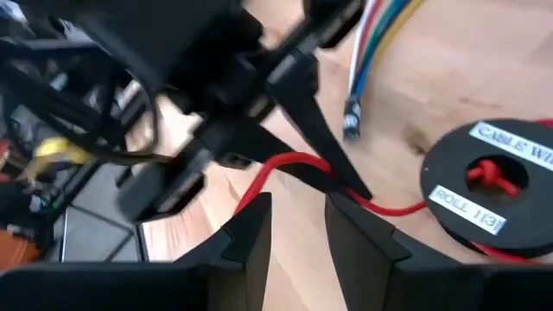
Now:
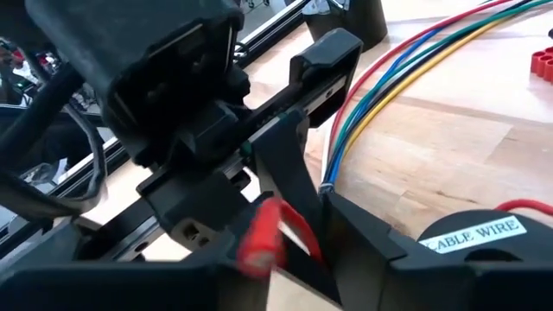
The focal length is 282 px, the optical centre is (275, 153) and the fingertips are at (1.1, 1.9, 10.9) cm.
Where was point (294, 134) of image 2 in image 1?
[304, 75]
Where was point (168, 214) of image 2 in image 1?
[215, 150]
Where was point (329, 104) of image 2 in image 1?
[346, 26]
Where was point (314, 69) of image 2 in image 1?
[323, 3]
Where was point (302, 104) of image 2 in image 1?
[317, 33]
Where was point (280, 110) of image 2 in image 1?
[296, 44]
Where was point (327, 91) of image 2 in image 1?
[341, 15]
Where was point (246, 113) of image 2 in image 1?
[265, 57]
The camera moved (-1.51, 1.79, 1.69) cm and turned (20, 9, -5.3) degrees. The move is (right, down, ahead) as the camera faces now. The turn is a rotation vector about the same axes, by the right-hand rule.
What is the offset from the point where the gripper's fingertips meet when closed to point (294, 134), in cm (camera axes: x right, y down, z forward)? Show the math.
Match in image 1: (304, 75)
Lens distortion: small
With the camera's turn undone = (304, 75) rotated by (-20, -9, 5.3) degrees = (261, 176)
Shift in y = 176 − 134 = 42 px
Pixels from centre = 176 − 153 = 23 px
Depth = (focal length × move down − pixels from centre × move ahead) / shift = (282 × 1.79 − 23 × 1.69) / 42 = (504.78 − 38.87) / 42 = 465.91 / 42 = 11.1 cm
Right of the camera = (x − centre x) × depth / focal length = (294 − 275) × 11.1 / 282 = 0.7 cm
Down from the camera = (y − centre y) × depth / focal length = (134 − 153) × 11.1 / 282 = -0.7 cm
From the fingertips = (right, down, depth) − fingertips = (0.7, -0.7, 11.1) − (1.1, 1.9, 10.9) = (-0.4, -2.6, 0.2) cm
Between the fingers? no
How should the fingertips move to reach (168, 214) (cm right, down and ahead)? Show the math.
Match in image 1: (215, 150)
Lens distortion: small
With the camera's turn undone = (215, 150) rotated by (-20, -9, 5.3) degrees = (157, 246)
Shift in y = 246 − 214 = 32 px
Pixels from centre = 246 − 153 = 93 px
Depth = (focal length × move down − pixels from centre × move ahead) / shift = (282 × 1.79 − 93 × 1.69) / 32 = (504.78 − 157.17) / 32 = 347.61 / 32 = 10.9 cm
Right of the camera = (x − centre x) × depth / focal length = (168 − 275) × 10.9 / 282 = -4.1 cm
Down from the camera = (y − centre y) × depth / focal length = (214 − 153) × 10.9 / 282 = 2.4 cm
From the fingertips = (right, down, depth) − fingertips = (-4.1, 2.4, 10.9) − (1.1, 1.9, 10.9) = (-5.2, 0.5, 0.0) cm
Between the fingers? no
